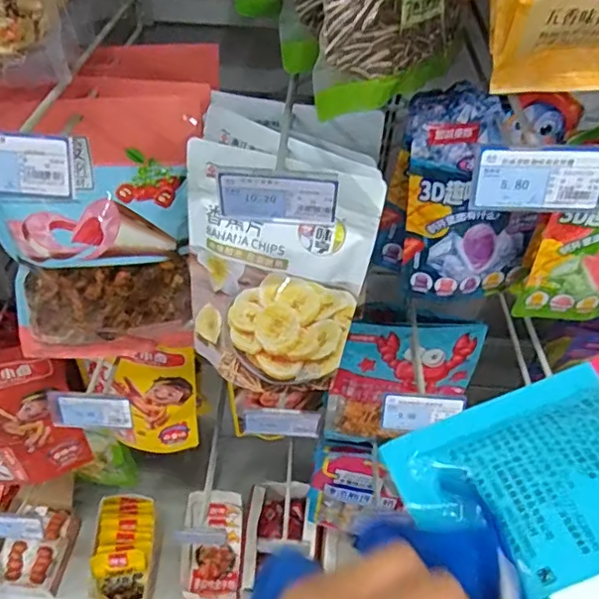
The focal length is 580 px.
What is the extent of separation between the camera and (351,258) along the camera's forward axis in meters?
0.48

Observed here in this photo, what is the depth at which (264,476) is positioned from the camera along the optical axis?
136.2 cm

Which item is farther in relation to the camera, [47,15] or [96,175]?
[96,175]

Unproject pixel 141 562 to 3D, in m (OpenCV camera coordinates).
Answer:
(-0.304, 0.506, 1.105)

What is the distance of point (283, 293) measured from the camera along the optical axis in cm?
50.4

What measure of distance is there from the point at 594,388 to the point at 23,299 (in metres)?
0.53

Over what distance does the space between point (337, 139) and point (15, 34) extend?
0.26m

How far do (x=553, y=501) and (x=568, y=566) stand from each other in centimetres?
2.8

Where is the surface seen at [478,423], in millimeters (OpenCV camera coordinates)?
(94, 66, 305)

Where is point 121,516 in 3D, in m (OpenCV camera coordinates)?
(-0.350, 0.426, 1.130)

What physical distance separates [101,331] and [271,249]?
9.41 inches

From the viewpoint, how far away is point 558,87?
340 mm

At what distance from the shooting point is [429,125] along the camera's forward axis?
0.47 metres

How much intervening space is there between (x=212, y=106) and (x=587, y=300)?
39.0cm

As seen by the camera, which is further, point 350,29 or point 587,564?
point 350,29

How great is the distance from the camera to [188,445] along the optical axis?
889 mm

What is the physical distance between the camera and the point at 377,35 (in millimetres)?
371

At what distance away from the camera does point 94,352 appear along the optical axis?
64.7cm

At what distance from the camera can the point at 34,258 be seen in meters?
0.55

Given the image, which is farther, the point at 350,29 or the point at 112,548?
the point at 112,548

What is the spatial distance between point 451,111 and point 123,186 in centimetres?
29.0

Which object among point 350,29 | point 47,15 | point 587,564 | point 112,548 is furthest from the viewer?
point 112,548

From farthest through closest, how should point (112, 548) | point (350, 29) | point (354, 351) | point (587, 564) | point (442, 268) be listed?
point (112, 548), point (354, 351), point (442, 268), point (350, 29), point (587, 564)
